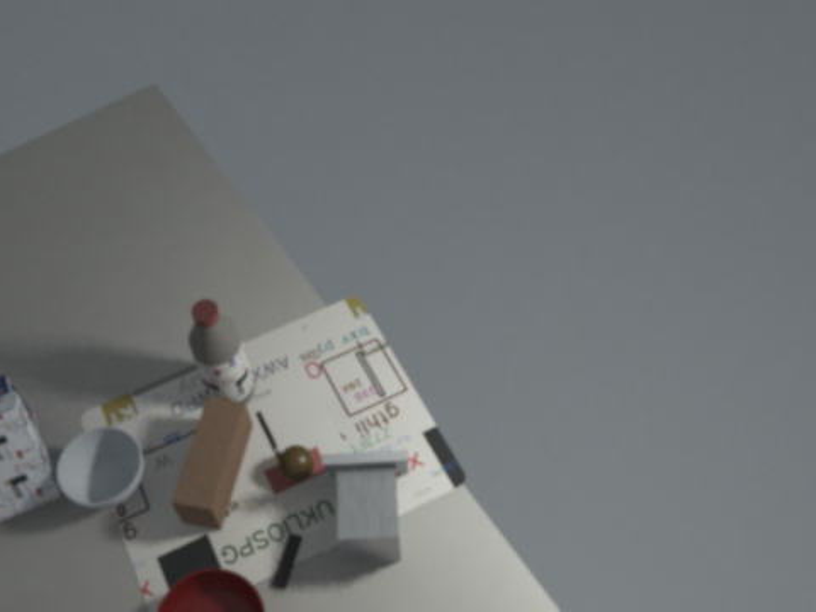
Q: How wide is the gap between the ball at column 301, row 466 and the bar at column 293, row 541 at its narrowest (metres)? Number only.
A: 0.059
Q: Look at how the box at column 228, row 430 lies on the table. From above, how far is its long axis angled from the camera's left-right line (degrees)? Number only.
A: 79
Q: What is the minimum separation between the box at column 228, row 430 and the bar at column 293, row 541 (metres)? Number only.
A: 0.078
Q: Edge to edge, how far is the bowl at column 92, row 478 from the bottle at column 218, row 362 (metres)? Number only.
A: 0.104
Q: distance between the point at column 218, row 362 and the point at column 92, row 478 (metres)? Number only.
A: 0.213
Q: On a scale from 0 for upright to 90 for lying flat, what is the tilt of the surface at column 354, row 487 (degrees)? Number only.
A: 90
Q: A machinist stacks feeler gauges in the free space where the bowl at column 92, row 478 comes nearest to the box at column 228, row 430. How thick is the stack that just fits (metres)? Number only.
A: 0.050
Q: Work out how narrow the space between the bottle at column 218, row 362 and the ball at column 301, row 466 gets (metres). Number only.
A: 0.094
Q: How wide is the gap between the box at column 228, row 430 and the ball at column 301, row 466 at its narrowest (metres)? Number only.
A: 0.048
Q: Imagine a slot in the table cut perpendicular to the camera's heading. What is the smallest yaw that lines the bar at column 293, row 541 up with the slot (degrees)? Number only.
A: 75
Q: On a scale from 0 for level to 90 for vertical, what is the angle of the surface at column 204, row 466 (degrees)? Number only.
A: 0
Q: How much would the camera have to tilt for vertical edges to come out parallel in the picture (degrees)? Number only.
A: 56
